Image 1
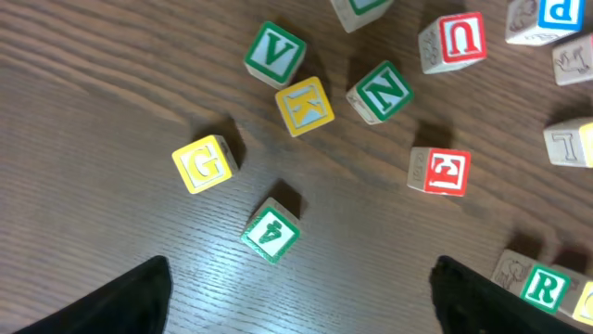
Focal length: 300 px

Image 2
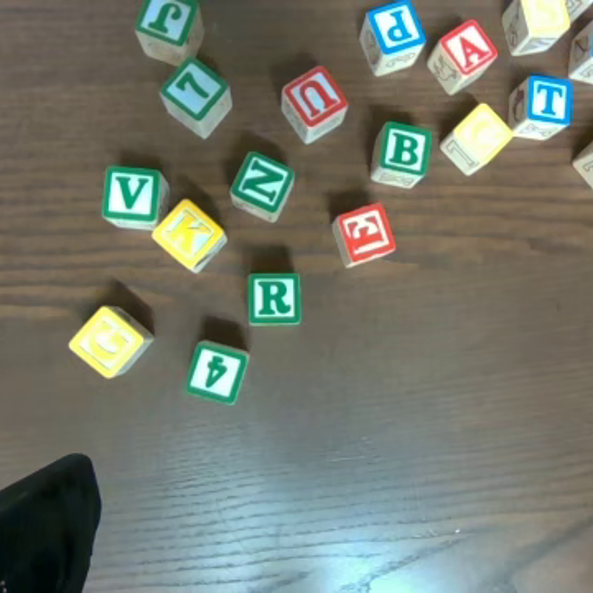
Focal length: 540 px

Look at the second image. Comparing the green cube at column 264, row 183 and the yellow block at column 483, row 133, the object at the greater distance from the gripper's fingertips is the yellow block.
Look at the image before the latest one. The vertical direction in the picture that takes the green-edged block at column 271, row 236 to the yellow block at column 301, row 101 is up.
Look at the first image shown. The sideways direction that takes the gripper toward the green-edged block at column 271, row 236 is left.
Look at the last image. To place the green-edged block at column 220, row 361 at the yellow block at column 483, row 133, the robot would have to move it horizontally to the right in the image.
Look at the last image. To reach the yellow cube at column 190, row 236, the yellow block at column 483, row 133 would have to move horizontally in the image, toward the left.
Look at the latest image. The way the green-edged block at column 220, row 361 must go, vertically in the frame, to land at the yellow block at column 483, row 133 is up.
